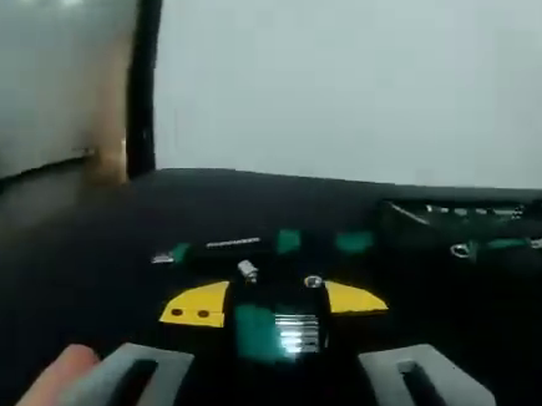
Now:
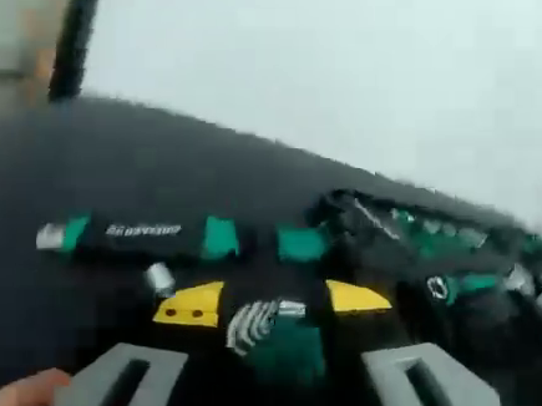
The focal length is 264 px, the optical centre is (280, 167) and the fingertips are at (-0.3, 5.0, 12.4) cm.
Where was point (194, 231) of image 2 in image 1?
[272, 239]
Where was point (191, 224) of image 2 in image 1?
[270, 236]
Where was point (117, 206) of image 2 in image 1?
[217, 231]
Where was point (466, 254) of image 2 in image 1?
[499, 226]
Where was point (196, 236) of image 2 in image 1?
[271, 242]
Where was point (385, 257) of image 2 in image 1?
[415, 235]
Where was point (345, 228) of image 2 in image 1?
[385, 224]
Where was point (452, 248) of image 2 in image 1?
[484, 223]
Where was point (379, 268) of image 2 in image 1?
[408, 247]
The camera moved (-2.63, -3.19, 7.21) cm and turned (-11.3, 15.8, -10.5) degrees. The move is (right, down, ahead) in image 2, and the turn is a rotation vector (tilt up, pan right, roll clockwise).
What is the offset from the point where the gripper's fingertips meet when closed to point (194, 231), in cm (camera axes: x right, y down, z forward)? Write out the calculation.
In image 1: (272, 239)
Lens distortion: small
Without the rotation = (272, 239) rotated by (11.3, -15.8, 10.5) degrees = (190, 178)
Shift in y = 178 - 231 = -53 px
Pixels from centre = 178 - 167 = 11 px
Depth = (focal length * move down - pixels from centre * move ahead) / shift = (264 * (-3.19) - 11 * 7.21) / (-53) = (-842.16 - 79.31) / (-53) = -921.47 / (-53) = 17.4 cm
Right of the camera ≈ -6.0 cm
Down from the camera ≈ 4.4 cm
Offset = (right, down, depth) - fingertips = (-6.0, 4.4, 17.4) - (-0.3, 5.0, 12.4) = (-5.7, -0.6, 5.0) cm
Would closing now pinch that exact spot? no
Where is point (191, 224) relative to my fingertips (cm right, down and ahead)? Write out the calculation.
In image 1: (270, 236)
Lens distortion: small
Without the rotation = (270, 236) rotated by (11.3, -15.8, 10.5) degrees = (188, 175)
Shift in y = 175 - 224 = -49 px
Pixels from centre = 175 - 167 = 8 px
Depth = (focal length * move down - pixels from centre * move ahead) / shift = (264 * (-3.19) - 8 * 7.21) / (-49) = (-842.16 - 57.68) / (-49) = -899.84 / (-49) = 18.4 cm
Right of the camera ≈ -6.6 cm
Down from the camera ≈ 4.2 cm
Offset = (right, down, depth) - fingertips = (-6.6, 4.2, 18.4) - (-0.3, 5.0, 12.4) = (-6.3, -0.8, 6.0) cm
Would closing now pinch that exact spot? no
